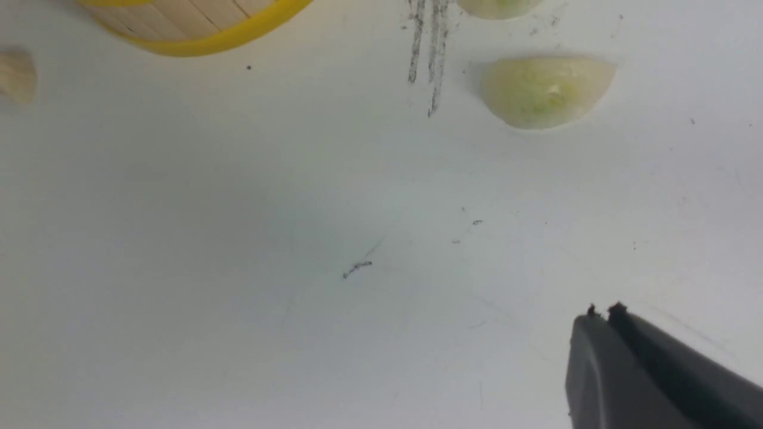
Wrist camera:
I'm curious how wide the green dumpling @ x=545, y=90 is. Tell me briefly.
The true width of the green dumpling @ x=545, y=90 is 0.032 meters.
